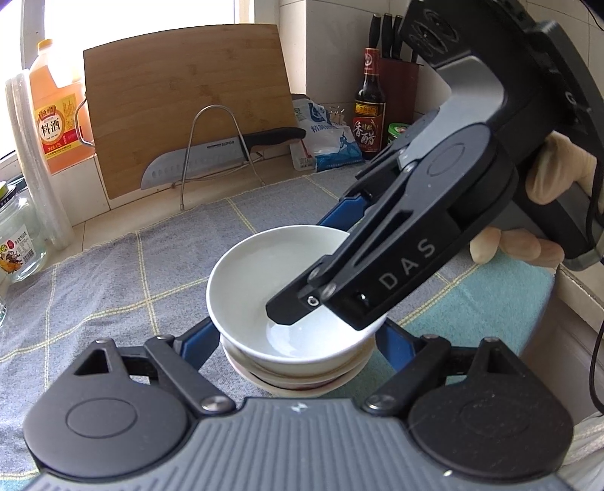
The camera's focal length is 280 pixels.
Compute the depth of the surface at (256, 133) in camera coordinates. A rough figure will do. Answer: 441 mm
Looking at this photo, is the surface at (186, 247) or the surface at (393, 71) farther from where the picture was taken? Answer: the surface at (393, 71)
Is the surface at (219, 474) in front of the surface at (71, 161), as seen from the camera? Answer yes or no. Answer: yes
